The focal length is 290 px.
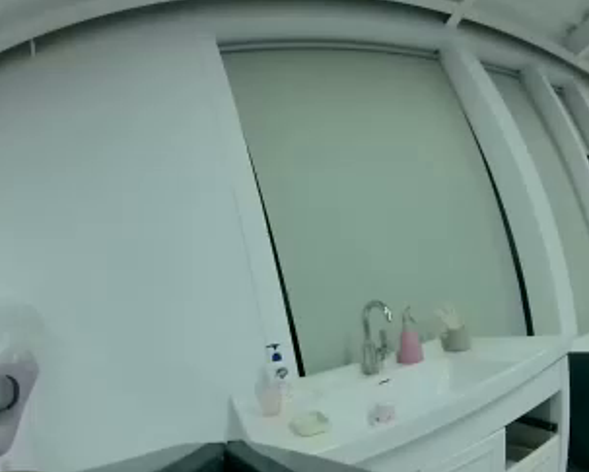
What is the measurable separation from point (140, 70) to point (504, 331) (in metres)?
2.34

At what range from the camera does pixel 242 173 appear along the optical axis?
117.4 cm

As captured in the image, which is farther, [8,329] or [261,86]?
[261,86]

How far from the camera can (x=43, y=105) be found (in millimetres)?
1083

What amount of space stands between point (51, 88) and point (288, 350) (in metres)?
1.66

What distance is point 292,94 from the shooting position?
1.60 metres

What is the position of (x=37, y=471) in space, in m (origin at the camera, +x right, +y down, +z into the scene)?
(-0.904, 0.826, 0.580)

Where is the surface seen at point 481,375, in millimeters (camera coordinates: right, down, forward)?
(649, 433, 870)

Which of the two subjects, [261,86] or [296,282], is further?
[261,86]

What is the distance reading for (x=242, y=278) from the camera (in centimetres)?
103.4

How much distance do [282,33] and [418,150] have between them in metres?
1.04

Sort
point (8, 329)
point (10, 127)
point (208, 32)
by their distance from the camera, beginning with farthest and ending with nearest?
point (208, 32) > point (10, 127) > point (8, 329)

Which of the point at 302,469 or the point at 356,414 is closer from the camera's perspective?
the point at 302,469

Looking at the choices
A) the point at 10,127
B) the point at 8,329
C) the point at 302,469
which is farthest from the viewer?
the point at 10,127

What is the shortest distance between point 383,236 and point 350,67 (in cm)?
111.3

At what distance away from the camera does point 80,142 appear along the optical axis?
106.1 centimetres

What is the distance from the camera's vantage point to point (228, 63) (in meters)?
1.59

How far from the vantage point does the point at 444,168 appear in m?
1.73

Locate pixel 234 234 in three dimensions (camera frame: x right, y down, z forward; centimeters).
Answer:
(-22.1, -1.1, 108.3)

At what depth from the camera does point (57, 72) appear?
1.16 metres

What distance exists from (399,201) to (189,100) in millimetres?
1114

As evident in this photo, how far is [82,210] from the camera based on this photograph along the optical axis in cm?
96.9

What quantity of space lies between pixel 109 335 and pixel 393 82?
2.10 metres
